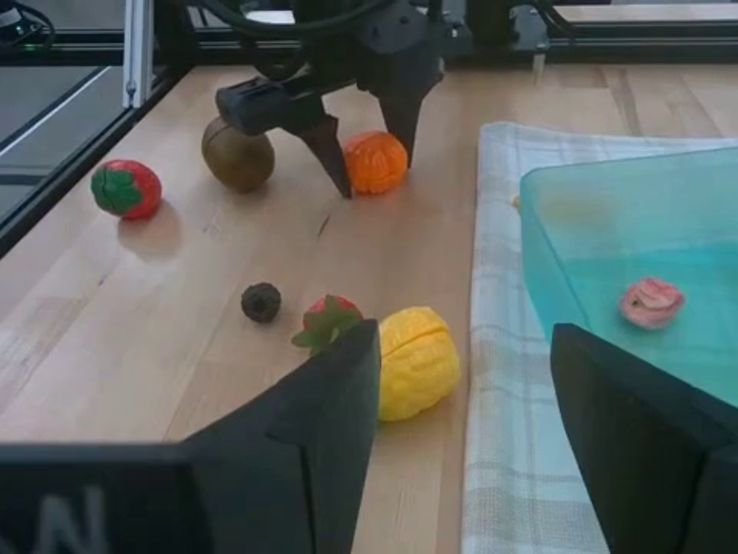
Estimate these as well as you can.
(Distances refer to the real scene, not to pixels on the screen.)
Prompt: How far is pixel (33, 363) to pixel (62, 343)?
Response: about 1.7 cm

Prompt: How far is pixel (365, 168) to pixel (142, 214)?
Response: about 17.1 cm

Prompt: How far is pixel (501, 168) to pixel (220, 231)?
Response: about 21.8 cm

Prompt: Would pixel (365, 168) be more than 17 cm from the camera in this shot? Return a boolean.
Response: true

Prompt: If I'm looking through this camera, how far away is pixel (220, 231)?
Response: about 37.6 cm

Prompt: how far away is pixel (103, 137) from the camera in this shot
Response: about 49.3 cm

